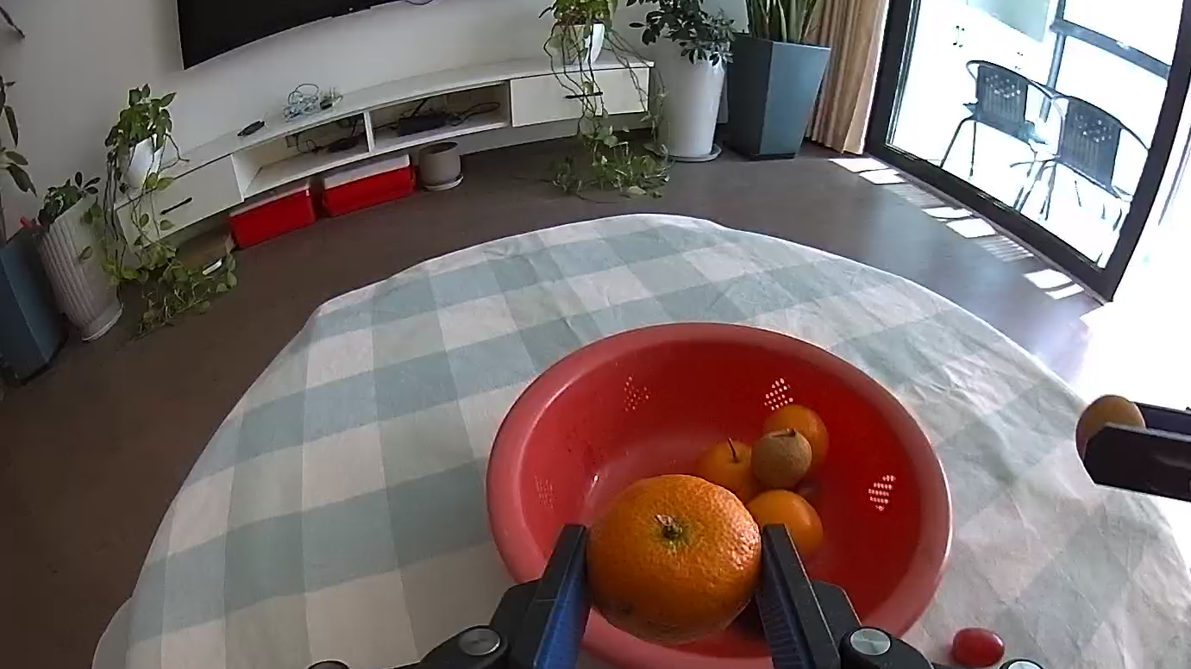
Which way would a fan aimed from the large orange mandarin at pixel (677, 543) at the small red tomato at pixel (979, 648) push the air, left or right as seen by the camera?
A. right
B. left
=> A
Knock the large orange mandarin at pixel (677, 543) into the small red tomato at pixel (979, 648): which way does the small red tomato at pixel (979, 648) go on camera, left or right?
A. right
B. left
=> A
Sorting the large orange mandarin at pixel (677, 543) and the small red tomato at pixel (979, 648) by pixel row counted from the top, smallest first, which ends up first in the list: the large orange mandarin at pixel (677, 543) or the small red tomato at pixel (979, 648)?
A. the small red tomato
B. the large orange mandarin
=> B
